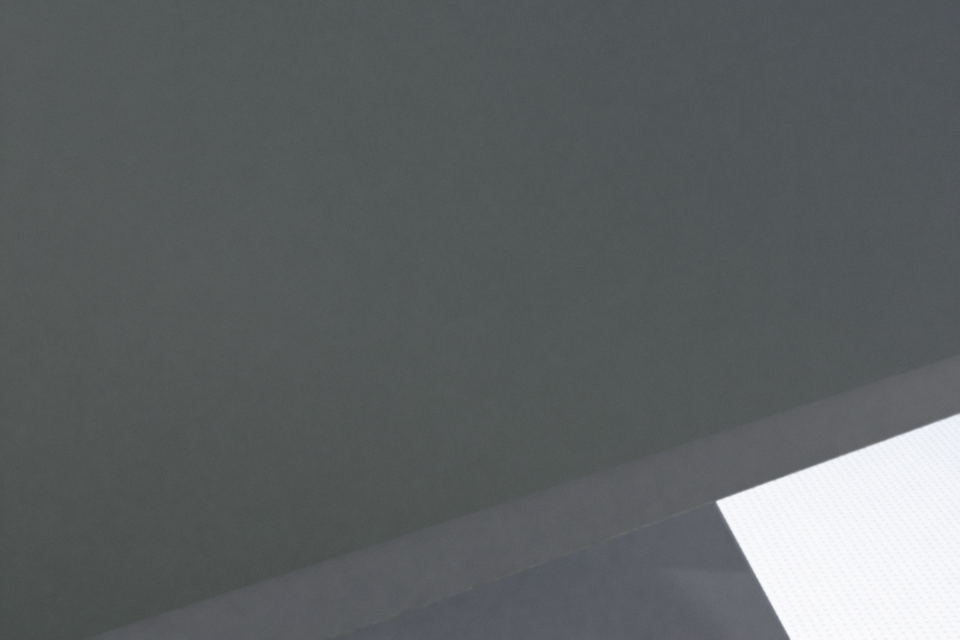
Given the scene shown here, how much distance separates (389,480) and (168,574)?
32 mm

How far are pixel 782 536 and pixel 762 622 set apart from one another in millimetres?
1653

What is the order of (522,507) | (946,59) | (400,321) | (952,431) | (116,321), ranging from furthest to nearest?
(952,431) → (946,59) → (522,507) → (400,321) → (116,321)

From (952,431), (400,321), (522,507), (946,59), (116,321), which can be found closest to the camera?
(116,321)

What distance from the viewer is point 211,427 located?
0.205 m

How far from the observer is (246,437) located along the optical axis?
0.683 ft

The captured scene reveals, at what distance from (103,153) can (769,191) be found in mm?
107

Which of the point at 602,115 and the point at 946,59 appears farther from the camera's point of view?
the point at 946,59

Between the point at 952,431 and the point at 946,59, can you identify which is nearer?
the point at 946,59

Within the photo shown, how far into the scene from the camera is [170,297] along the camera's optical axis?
0.197m

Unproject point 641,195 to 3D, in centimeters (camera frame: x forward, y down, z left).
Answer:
(24.1, -1.7, -2.2)

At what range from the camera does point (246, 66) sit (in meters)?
0.195

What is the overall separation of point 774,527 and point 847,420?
178.0 centimetres

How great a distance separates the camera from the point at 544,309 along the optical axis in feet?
0.769

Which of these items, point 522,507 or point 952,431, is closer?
point 522,507

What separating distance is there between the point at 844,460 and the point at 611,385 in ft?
6.660

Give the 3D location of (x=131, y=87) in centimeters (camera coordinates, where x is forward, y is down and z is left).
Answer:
(18.7, -2.4, 3.6)

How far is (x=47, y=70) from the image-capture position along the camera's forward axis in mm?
180

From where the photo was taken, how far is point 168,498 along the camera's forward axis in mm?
203

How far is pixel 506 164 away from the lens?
22.4 centimetres

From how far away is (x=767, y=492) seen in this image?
6.969 feet

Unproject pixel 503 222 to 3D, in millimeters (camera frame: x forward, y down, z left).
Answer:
(226, -12, -3)

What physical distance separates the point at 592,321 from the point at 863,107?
58 mm
